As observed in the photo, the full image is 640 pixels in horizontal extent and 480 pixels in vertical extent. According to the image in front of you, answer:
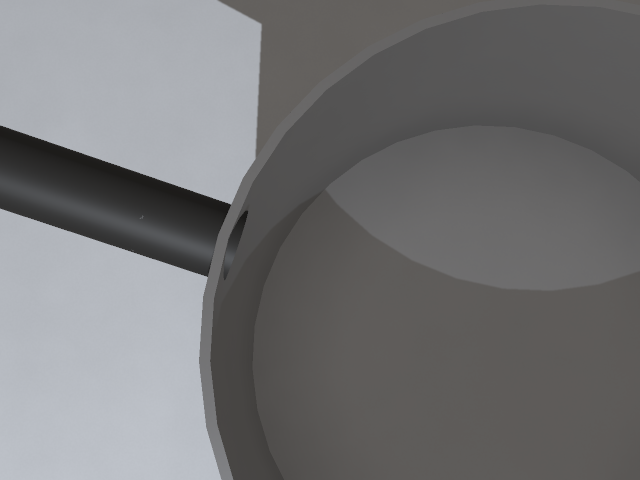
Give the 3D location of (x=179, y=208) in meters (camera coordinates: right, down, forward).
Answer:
(-0.039, -0.009, 0.244)

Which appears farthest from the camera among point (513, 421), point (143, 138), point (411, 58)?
point (143, 138)

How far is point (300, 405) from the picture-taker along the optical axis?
34.6 centimetres

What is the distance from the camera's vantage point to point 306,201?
34.7 cm

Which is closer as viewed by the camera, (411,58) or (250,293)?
(411,58)

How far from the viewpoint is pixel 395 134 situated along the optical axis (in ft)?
1.148

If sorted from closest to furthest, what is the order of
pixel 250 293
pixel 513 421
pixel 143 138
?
pixel 250 293 → pixel 513 421 → pixel 143 138

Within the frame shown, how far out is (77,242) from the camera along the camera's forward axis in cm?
36.0

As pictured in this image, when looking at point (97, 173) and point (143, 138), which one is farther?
point (143, 138)

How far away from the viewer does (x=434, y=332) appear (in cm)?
35.1

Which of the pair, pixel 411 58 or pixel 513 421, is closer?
pixel 411 58

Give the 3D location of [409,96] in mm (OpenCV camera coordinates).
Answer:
(31, -50, 310)

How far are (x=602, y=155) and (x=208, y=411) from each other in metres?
0.207

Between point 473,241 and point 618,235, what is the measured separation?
5.8 centimetres

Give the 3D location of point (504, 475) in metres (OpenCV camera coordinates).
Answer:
(0.071, 0.090, 0.342)

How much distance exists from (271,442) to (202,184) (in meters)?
0.107

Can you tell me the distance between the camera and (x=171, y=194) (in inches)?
9.67

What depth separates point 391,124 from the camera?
13.10 inches

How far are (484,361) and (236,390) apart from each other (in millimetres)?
110

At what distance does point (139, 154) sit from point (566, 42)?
0.580 feet

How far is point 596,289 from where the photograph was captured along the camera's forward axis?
35.3 centimetres

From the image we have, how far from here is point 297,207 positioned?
0.339m

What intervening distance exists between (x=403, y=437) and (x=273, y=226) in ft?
0.325
